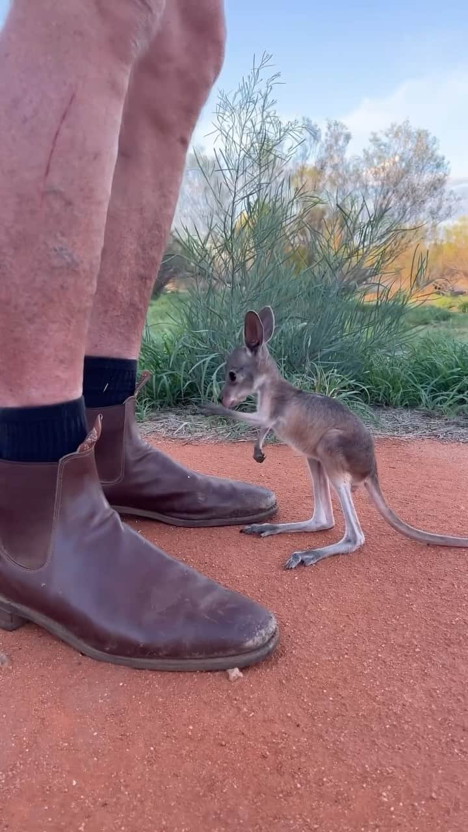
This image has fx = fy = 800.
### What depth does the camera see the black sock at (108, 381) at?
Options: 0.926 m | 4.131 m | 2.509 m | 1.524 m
0.926 m

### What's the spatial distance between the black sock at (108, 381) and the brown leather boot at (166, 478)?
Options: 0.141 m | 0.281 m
0.141 m

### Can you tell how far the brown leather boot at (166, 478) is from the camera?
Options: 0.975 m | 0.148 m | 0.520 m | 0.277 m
0.975 m

